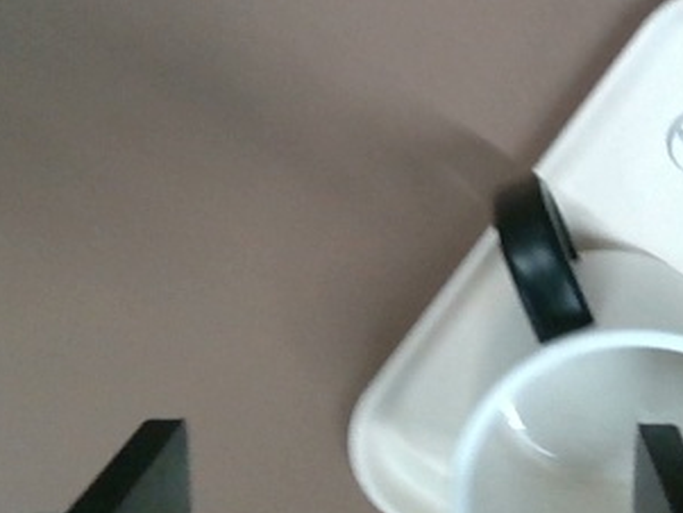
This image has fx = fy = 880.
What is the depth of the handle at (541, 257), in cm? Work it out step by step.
Physical size ≈ 1.8 cm
Edges: (509, 270), (573, 246)
Apparent size = √((573 − 509)² + (270 − 246)²) = 68 px
Depth = focal length × physical size / apparent size = 880 × 1.8 / 68 = 23.3 cm
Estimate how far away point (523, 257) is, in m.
0.225
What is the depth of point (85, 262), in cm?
30.8
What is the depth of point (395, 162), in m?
0.297
